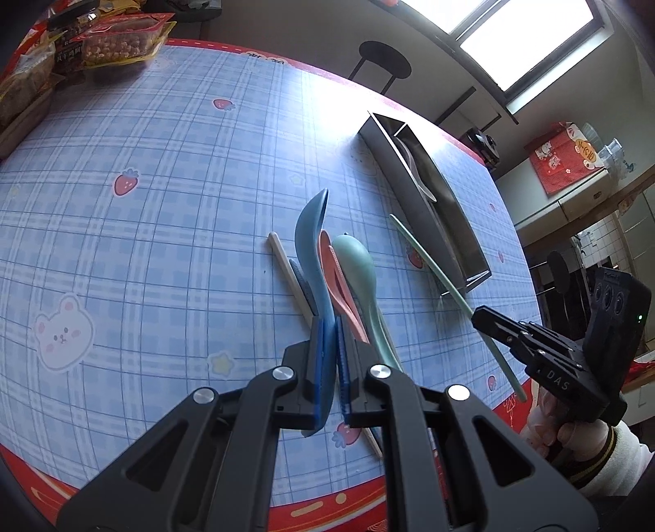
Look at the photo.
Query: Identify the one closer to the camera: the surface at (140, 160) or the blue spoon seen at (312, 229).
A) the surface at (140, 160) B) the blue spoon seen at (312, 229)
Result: B
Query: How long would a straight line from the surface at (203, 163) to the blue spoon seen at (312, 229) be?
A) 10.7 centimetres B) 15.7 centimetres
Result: B
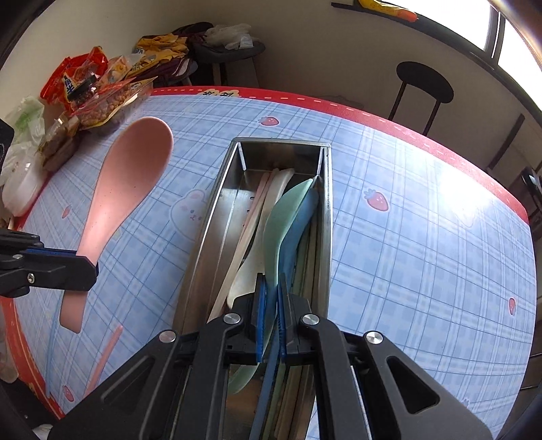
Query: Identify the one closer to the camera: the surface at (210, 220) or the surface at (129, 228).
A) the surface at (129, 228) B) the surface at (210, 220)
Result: B
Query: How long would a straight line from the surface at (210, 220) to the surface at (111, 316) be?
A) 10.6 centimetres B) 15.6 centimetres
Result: B
